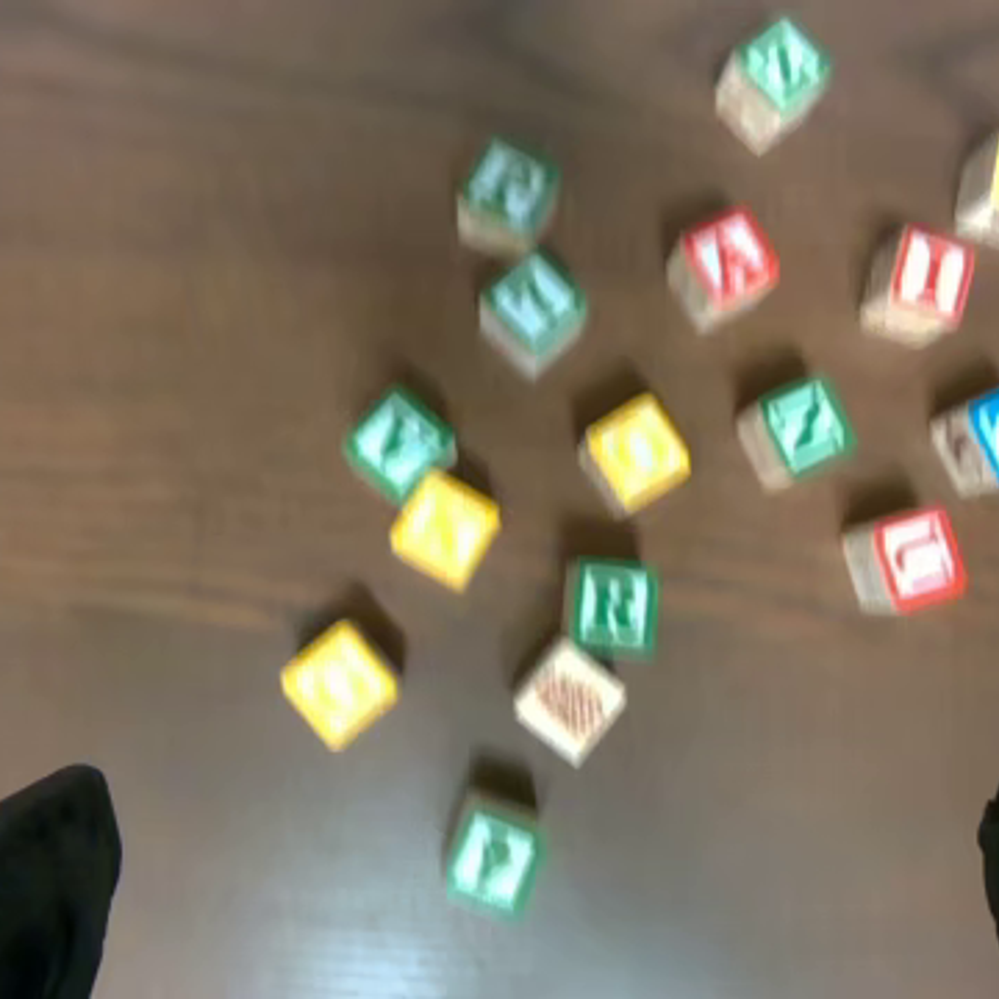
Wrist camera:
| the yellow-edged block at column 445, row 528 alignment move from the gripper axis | 3.4 cm left / 7.9 cm down |
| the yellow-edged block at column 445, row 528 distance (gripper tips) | 23.1 cm |
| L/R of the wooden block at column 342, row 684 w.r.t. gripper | left |
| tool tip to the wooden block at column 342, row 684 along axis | 18.3 cm |
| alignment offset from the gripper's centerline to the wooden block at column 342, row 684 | 6.9 cm left / 12.3 cm down |
